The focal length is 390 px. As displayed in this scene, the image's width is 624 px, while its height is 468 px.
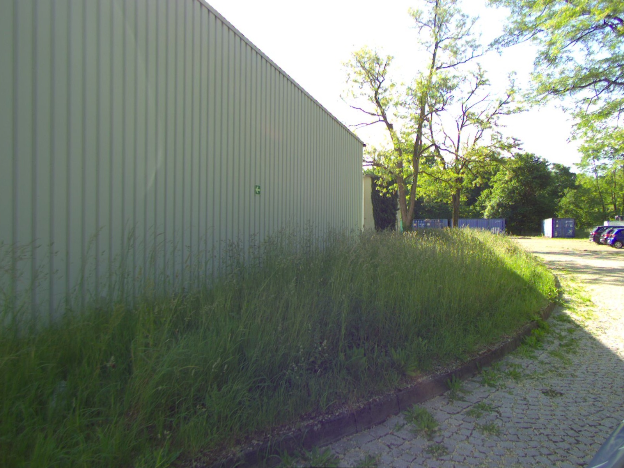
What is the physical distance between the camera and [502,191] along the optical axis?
64418 millimetres

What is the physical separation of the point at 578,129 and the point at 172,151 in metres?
17.6

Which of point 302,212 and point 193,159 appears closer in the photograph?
point 193,159

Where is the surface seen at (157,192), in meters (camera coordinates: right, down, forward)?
(-2.33, -0.61, 5.91)

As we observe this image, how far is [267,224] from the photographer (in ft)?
28.1

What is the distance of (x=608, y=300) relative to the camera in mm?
8186

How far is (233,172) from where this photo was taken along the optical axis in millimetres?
7503

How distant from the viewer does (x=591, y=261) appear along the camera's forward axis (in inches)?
673

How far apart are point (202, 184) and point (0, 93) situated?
3025 mm

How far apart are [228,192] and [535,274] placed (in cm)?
788

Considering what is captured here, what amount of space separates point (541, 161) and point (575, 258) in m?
54.4

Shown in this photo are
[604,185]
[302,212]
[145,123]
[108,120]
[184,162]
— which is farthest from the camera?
[604,185]

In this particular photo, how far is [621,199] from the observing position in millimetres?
55591

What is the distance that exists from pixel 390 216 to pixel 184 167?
934 inches

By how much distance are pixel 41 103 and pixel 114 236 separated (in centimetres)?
171

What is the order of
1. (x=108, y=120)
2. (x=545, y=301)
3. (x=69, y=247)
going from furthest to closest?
(x=545, y=301), (x=108, y=120), (x=69, y=247)

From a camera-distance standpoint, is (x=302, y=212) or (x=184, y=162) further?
(x=302, y=212)

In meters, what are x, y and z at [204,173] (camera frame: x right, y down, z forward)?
(-1.86, -1.01, 6.77)

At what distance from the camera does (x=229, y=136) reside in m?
7.36

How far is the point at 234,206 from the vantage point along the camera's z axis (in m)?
7.56

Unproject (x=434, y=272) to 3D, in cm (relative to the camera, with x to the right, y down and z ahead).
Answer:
(172, 51, 540)

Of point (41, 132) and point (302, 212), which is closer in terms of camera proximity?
point (41, 132)

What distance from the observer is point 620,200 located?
5999 centimetres
